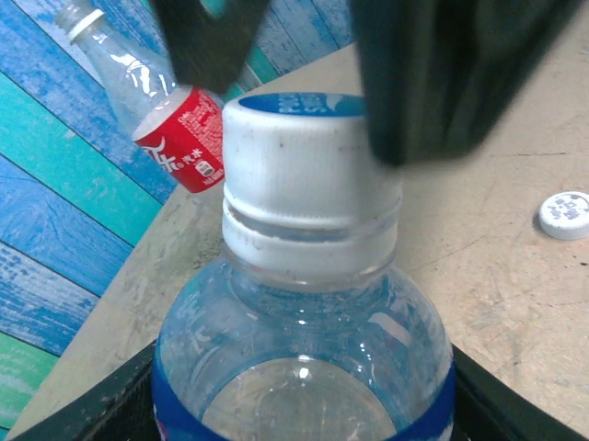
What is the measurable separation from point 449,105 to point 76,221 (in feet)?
2.037

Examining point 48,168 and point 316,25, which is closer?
point 48,168

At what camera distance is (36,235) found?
0.506 metres

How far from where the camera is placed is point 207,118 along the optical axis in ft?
0.906

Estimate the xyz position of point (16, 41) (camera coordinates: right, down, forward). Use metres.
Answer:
(-0.405, -0.259, 0.514)

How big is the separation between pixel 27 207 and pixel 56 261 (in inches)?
3.39

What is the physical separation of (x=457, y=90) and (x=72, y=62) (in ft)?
2.278

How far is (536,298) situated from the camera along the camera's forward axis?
0.673 feet

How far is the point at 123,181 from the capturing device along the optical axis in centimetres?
60.9

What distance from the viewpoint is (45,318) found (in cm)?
50.2

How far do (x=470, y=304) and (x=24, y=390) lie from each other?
0.563m

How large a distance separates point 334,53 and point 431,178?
16.70 inches

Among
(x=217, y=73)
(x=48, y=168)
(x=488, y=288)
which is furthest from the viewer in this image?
(x=48, y=168)

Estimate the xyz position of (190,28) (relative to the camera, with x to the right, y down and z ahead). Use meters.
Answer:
(-0.022, -0.040, 0.074)

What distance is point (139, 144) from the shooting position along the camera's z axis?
0.915 feet

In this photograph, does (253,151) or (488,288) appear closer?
(253,151)

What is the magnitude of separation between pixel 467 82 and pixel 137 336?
45.6cm

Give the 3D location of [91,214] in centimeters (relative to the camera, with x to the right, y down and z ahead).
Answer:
(-32.4, -1.0, 56.5)

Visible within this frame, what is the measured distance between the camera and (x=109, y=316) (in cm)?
48.6

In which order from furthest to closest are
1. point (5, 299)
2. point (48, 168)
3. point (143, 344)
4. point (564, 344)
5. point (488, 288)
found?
point (48, 168), point (5, 299), point (143, 344), point (488, 288), point (564, 344)

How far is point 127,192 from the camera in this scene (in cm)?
61.2

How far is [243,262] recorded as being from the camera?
2.22 inches

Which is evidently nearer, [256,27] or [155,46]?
[256,27]
